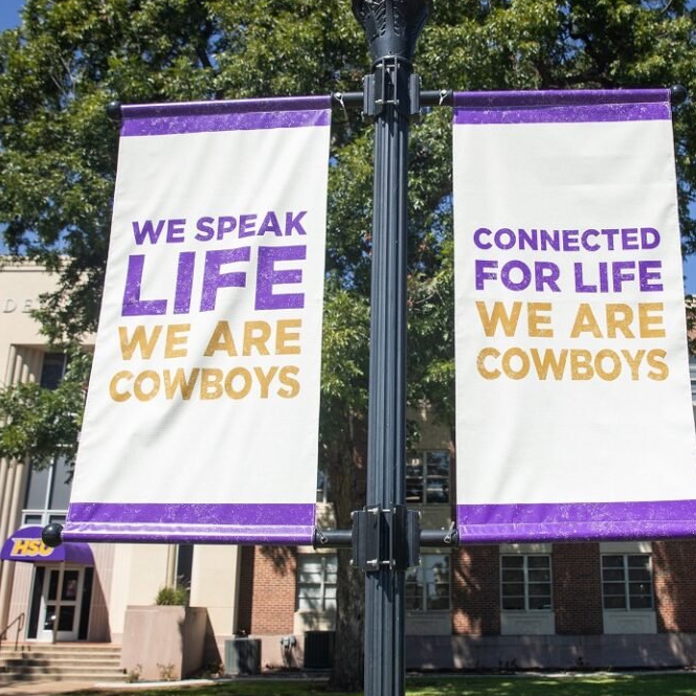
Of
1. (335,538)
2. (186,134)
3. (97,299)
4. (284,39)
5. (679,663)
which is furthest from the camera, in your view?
(679,663)

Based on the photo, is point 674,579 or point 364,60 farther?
point 674,579

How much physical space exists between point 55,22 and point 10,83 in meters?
1.50

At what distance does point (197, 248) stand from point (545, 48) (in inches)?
556

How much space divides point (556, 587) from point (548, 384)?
24627 millimetres

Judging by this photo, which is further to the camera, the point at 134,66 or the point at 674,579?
the point at 674,579

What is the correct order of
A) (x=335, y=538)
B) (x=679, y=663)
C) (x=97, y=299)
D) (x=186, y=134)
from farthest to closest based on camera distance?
(x=679, y=663)
(x=97, y=299)
(x=186, y=134)
(x=335, y=538)

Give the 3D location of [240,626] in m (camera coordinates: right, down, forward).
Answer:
(-3.15, 8.14, 26.17)

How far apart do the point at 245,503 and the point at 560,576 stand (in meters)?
24.9

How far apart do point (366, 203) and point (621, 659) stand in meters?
17.6

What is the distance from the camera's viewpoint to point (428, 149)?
16.0 meters

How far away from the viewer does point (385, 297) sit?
3803 millimetres

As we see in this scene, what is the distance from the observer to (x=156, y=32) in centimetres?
1814

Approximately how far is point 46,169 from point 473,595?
17473 mm

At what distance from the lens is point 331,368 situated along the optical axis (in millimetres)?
14402

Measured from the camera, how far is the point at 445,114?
623 inches

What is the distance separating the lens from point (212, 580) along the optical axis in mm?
25901

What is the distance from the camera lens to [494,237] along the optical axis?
4.13 m

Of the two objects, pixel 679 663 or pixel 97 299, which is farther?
pixel 679 663

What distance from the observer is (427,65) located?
1572 cm

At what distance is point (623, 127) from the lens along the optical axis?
4.33 meters

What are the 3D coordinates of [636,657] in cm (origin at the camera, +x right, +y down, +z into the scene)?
(845, 906, 2628)

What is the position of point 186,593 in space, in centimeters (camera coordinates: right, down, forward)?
(-456, 696, 2533)
